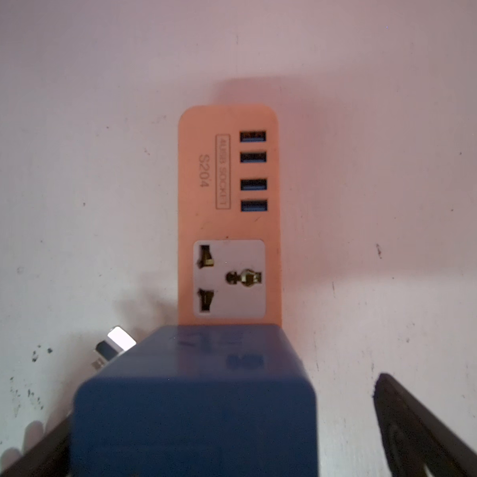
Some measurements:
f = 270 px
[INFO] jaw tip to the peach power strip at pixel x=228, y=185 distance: 0.077 m.
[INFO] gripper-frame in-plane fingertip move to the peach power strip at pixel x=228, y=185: Left by 0.011 m; up by 0.054 m.
